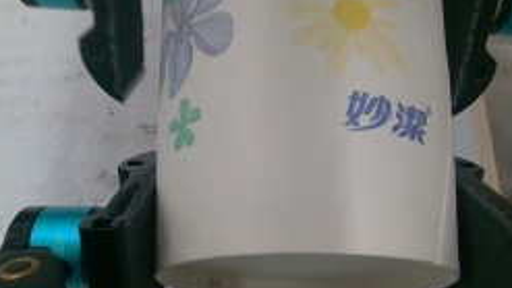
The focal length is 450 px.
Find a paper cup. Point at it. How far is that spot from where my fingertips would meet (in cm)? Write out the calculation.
Where the fingertips would meet: pixel (293, 207), depth: about 11.4 cm
Paper cup: pixel (307, 218), depth: about 5.7 cm
Forward = object depth - fingertip depth = 5.7 - 11.4 = -5.7 cm
Right of the fingertips: about -0.3 cm
Down from the fingertips: about -0.2 cm
Distance = sqrt(forward^2 + right^2 + down^2) = sqrt((-5.7)^2 + (-0.3)^2 + (-0.2)^2) = 5.7 cm
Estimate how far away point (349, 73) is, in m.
0.06
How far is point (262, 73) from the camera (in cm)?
6.2
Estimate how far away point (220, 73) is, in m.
0.06
